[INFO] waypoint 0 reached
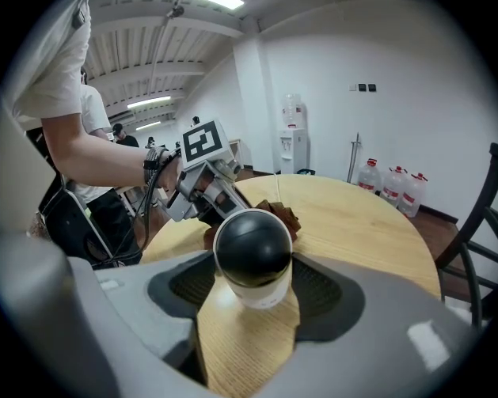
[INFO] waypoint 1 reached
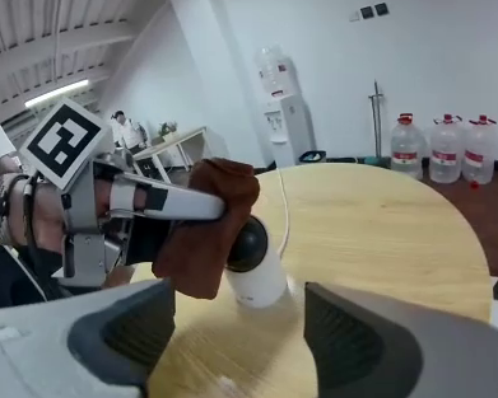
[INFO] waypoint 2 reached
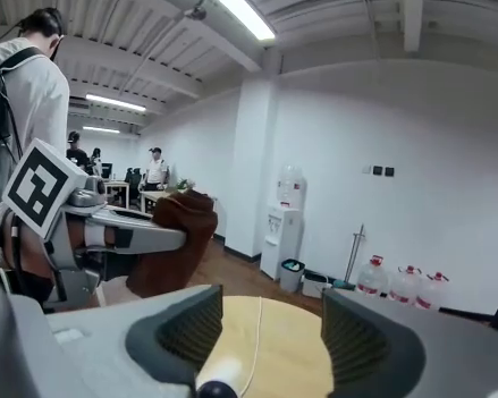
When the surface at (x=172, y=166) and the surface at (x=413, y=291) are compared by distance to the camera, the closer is the surface at (x=413, y=291).
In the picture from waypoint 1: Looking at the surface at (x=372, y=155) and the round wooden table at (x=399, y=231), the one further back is the surface at (x=372, y=155).
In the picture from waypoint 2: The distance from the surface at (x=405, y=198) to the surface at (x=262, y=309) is 1.6 metres.
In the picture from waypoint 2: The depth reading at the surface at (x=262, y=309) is 0.5 metres.
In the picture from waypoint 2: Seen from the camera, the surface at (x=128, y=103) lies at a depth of 3.0 metres.
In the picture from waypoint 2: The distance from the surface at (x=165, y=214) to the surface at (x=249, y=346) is 0.4 metres.
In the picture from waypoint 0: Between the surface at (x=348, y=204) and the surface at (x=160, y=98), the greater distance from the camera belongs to the surface at (x=160, y=98).
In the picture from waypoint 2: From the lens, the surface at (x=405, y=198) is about 1.2 metres away.
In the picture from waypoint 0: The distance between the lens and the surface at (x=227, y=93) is 2.1 metres.
